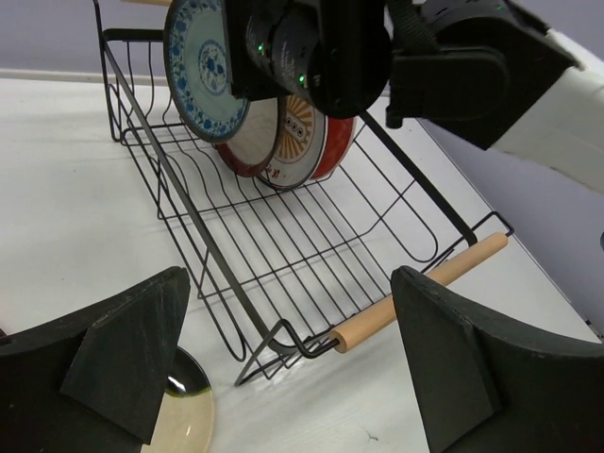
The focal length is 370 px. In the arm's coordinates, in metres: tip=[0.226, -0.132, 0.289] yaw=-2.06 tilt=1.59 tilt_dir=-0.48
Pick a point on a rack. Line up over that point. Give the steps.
Rack: pixel (286, 264)
Going straight down, the gripper lands at: (195, 425)
Error right in the image ~ 0.085 m
Error up in the image ~ 0.210 m
Image right, in the arm's axes = (cos(yaw), sin(yaw)) = (cos(-2.06), sin(-2.06)) = (-0.470, -0.883)
Image up, in the arm's axes = (-sin(yaw), cos(yaw)) = (0.883, -0.470)
Move = error right * image right + error up * image up = 0.085 * (-0.470, -0.883) + 0.210 * (0.883, -0.470) = (0.145, -0.174) m
Target = tip + move = (0.226, -0.132) + (0.145, -0.174) = (0.371, -0.306) m
Distance to move = sqrt(0.145**2 + (-0.174)**2) = 0.226 m
Lined up before moving (within 0.02 m)? 0.226 >= 0.02, so no
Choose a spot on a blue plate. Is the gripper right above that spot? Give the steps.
Blue plate: pixel (193, 32)
Going straight down, the gripper lands at: (195, 425)
Error right in the image ~ -0.091 m
Error up in the image ~ 0.323 m
Image right, in the arm's axes = (cos(yaw), sin(yaw)) = (cos(-2.06), sin(-2.06)) = (-0.470, -0.883)
Image up, in the arm's axes = (-sin(yaw), cos(yaw)) = (0.883, -0.470)
Move = error right * image right + error up * image up = -0.091 * (-0.470, -0.883) + 0.323 * (0.883, -0.470) = (0.328, -0.071) m
Target = tip + move = (0.226, -0.132) + (0.328, -0.071) = (0.554, -0.203) m
Distance to move = sqrt(0.328**2 + (-0.071)**2) = 0.336 m
Lined up (within 0.02 m)? 0.336 >= 0.02, so no
